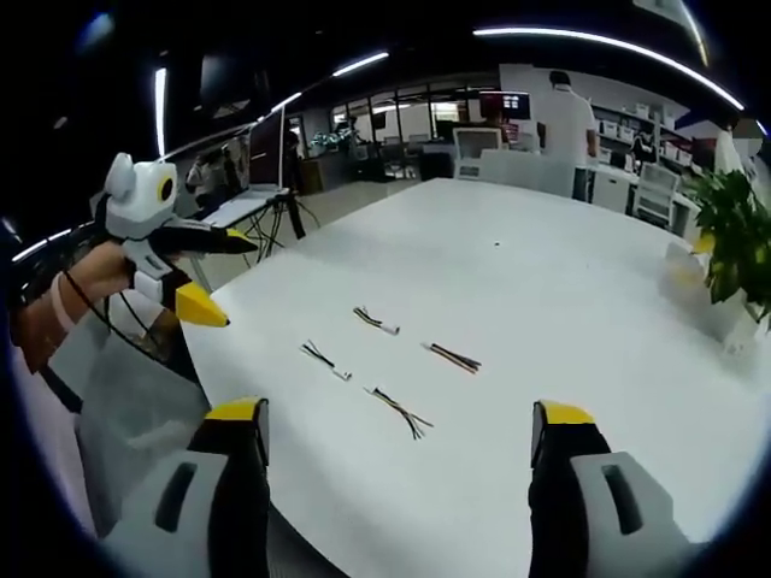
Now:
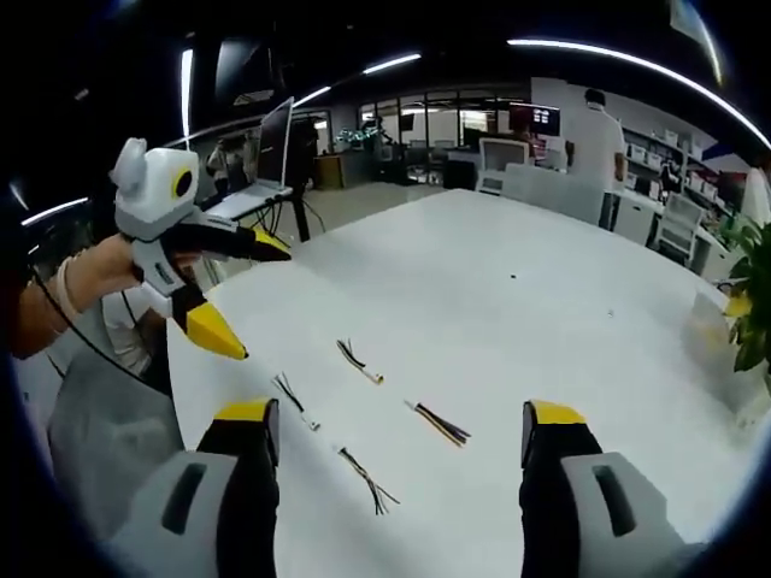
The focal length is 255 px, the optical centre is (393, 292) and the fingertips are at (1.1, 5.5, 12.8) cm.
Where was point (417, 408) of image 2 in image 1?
[432, 347]
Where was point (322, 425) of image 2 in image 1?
[353, 374]
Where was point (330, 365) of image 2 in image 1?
[351, 327]
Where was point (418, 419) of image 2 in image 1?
[434, 356]
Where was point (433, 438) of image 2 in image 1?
[449, 369]
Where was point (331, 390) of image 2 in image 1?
[356, 346]
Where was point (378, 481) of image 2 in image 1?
[411, 410]
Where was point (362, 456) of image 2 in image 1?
[392, 393]
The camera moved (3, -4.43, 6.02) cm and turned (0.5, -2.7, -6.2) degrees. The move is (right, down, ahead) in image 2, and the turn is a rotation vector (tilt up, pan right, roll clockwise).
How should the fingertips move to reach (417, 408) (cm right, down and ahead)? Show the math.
Match in image 1: (432, 347)
Lens distortion: too large to triangulate
Depth by eye ≈ 25.0 cm
Right of the camera ≈ 2.5 cm
Down from the camera ≈ 12.3 cm
Offset = (right, down, depth) − fingertips = (2.5, 12.3, 25.0) − (1.1, 5.5, 12.8) = (1.4, 6.8, 12.2) cm
Between the fingers? no
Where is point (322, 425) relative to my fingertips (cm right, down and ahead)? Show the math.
Match in image 1: (353, 374)
Lens distortion: too large to triangulate
Depth by eye ≈ 23.6 cm
Right of the camera ≈ -7.6 cm
Down from the camera ≈ 14.1 cm
Offset = (right, down, depth) − fingertips = (-7.6, 14.1, 23.6) − (1.1, 5.5, 12.8) = (-8.7, 8.6, 10.8) cm
Between the fingers? no
